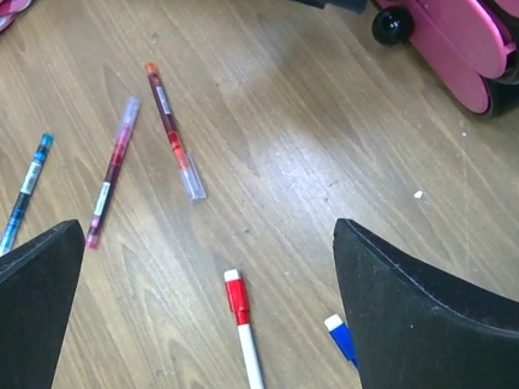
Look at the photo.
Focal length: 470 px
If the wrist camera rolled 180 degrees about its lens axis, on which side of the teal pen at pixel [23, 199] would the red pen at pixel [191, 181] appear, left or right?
Left
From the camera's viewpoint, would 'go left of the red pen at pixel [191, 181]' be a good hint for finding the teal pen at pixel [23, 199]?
Yes
